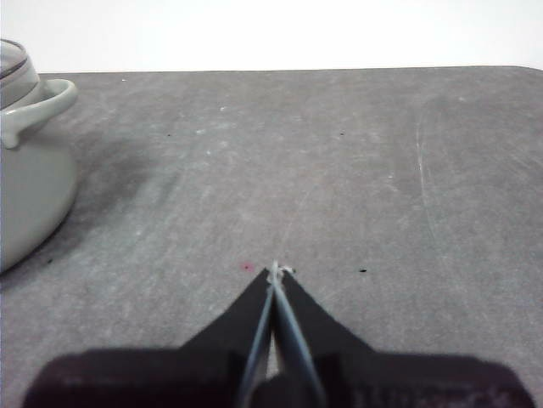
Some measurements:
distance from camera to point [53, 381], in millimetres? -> 51 millimetres
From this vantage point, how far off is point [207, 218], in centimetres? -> 34.7 centimetres
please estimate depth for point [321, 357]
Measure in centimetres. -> 7.0 centimetres
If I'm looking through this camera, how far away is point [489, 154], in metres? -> 0.430 metres
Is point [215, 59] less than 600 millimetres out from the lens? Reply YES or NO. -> NO
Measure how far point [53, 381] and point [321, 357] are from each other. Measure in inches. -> 1.7 inches
